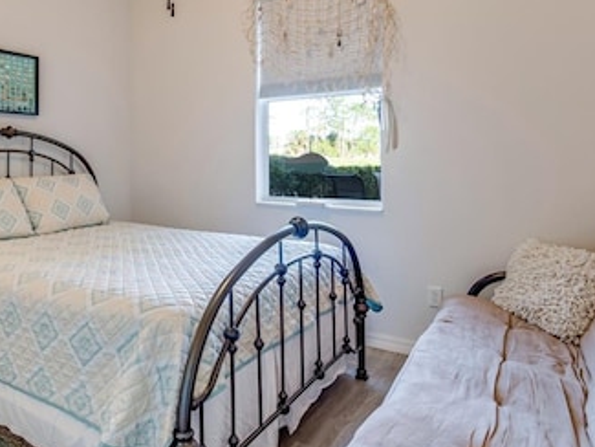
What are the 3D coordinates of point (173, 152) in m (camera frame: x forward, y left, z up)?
(3.81, 1.05, 0.59)

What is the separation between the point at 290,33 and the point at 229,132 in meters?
0.84

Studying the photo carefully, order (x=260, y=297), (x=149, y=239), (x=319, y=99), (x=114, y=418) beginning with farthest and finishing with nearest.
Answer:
(x=319, y=99)
(x=149, y=239)
(x=260, y=297)
(x=114, y=418)

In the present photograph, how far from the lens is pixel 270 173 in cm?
355

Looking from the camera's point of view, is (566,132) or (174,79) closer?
(566,132)

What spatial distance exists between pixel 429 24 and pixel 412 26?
92 mm

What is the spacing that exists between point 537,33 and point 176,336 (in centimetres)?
248

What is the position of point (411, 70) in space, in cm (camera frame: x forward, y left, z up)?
(300, -66, 94)

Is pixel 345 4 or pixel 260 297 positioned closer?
pixel 260 297

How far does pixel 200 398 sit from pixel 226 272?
26.4 inches

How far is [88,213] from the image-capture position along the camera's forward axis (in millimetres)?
3122

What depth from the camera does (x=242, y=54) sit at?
135 inches

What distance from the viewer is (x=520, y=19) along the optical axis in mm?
2763

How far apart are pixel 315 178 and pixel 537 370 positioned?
71.3 inches

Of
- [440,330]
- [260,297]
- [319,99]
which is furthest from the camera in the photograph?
[319,99]

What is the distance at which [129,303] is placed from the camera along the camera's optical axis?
1.55m

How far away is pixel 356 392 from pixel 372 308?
0.43 m

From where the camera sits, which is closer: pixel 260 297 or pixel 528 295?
pixel 260 297

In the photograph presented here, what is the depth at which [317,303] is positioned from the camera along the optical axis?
7.63ft

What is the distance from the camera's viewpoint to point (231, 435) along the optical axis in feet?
5.53

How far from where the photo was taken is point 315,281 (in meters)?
2.31

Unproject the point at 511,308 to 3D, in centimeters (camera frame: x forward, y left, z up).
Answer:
(256, -97, -38)

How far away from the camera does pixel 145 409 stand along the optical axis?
1.45m
